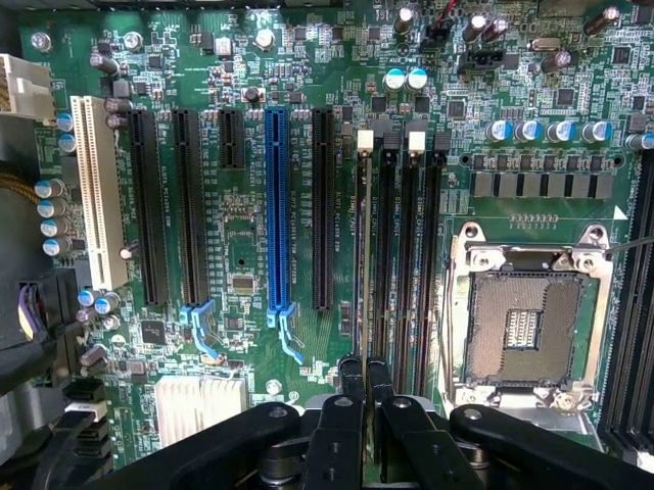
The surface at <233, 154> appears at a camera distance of 17 cm.
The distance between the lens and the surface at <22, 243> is 19 cm.
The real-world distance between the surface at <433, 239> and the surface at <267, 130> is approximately 9 cm.
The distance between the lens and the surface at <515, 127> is 17 cm.
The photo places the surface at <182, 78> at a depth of 18 cm.
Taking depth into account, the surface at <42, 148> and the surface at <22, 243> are 5 cm apart.
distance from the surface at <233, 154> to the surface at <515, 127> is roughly 12 cm
